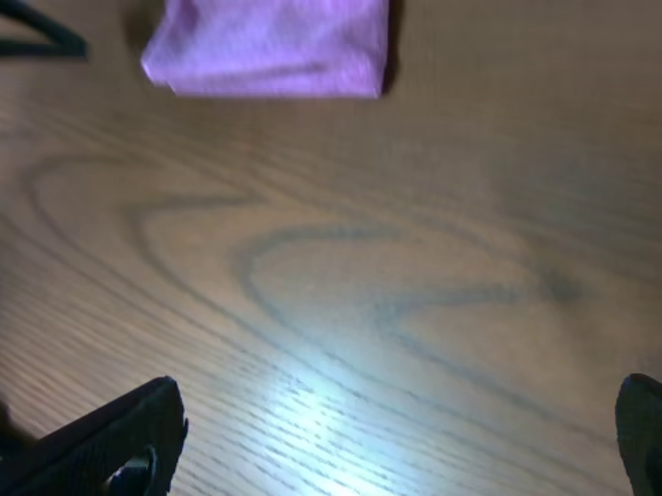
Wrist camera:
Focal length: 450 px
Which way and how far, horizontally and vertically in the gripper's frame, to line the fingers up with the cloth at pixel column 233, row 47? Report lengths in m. 0.102 m to the left and 0.069 m up
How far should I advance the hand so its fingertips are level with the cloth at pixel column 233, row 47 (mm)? 233 mm
